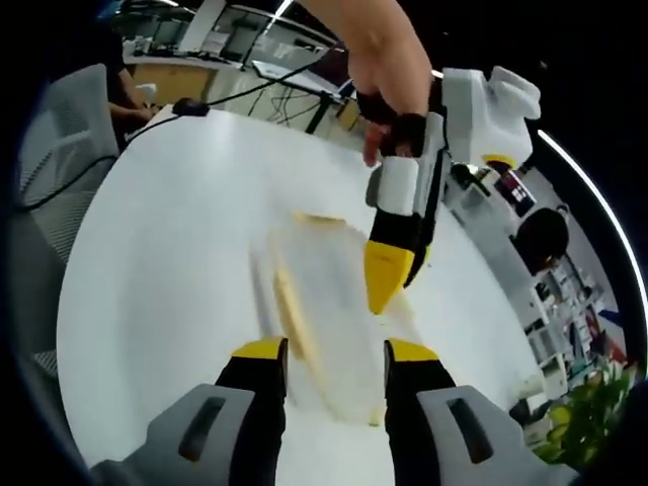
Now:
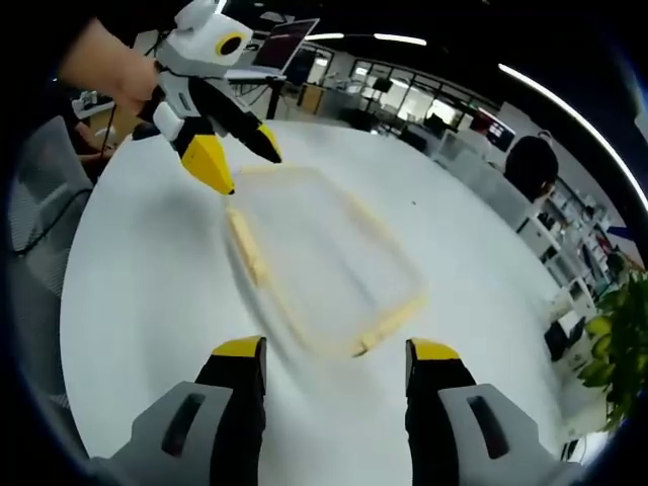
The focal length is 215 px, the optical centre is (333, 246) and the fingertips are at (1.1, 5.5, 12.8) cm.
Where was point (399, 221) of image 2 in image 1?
[415, 284]
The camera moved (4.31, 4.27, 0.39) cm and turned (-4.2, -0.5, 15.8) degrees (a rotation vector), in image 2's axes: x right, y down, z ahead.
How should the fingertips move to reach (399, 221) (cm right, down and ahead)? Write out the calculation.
Match in image 1: (415, 284)
Lens distortion: too large to triangulate
Depth by eye ≈ 33.9 cm
Right of the camera ≈ 10.8 cm
Down from the camera ≈ -4.1 cm
Offset = (right, down, depth) − fingertips = (10.8, -4.1, 33.9) − (1.1, 5.5, 12.8) = (9.7, -9.6, 21.1) cm
Between the fingers? no
